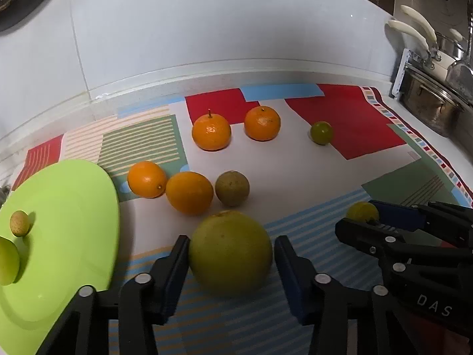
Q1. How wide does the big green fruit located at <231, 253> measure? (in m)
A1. 0.04

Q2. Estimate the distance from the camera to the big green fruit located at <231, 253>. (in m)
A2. 0.09

